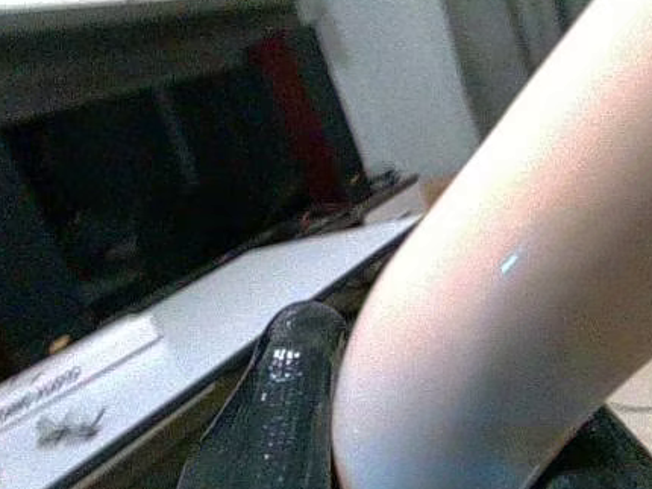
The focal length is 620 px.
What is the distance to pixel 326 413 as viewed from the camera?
6.3 centimetres

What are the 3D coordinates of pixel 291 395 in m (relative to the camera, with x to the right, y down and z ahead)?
(-0.004, 0.016, 0.063)

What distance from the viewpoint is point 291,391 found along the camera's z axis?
0.064 metres

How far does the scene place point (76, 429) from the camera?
3.255 ft

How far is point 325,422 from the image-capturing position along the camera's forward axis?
2.43 inches

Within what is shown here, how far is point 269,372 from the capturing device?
0.068 metres

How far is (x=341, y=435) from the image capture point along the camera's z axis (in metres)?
0.062

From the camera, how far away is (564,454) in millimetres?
59

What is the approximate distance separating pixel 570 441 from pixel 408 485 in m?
0.017

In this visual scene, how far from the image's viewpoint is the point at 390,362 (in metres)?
0.059

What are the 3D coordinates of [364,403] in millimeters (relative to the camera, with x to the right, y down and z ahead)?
(4, 16, 61)

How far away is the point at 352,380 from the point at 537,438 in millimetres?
19

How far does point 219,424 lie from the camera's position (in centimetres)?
6.4

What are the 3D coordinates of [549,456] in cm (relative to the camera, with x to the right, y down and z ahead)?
(2.2, 2.0, 5.8)
